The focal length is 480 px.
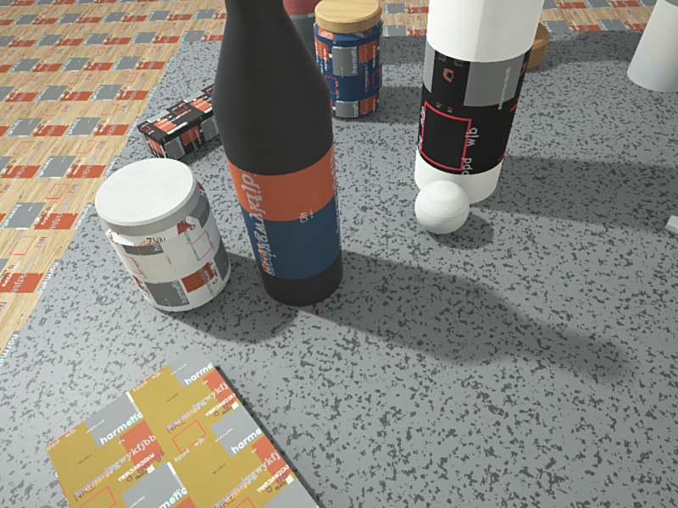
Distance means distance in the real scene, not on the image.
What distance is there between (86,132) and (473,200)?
1.650 meters

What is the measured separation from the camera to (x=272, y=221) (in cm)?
34.3

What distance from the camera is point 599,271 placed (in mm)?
432

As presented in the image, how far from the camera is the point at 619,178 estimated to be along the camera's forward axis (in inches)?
20.06

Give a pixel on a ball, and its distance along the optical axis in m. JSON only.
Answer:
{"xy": [441, 207], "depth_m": 0.434}

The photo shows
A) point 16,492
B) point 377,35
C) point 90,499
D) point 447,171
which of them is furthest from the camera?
point 377,35

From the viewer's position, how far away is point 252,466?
317 mm

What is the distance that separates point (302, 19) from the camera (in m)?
0.637

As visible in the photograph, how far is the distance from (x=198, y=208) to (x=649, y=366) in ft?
1.212

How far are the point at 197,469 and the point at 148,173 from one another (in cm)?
22.2

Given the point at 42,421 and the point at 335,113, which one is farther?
the point at 335,113

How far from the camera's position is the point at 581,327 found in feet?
1.300

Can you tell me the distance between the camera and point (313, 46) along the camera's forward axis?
0.668 metres

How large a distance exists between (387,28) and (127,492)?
7.113ft

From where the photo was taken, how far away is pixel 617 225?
1.530ft

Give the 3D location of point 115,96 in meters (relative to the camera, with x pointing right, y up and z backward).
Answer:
(-0.867, 0.614, -1.866)

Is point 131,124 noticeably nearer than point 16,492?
No

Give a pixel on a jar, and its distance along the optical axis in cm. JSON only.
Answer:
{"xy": [164, 233], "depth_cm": 35.6}

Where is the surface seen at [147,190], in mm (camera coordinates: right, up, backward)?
(-146, 49, -365)
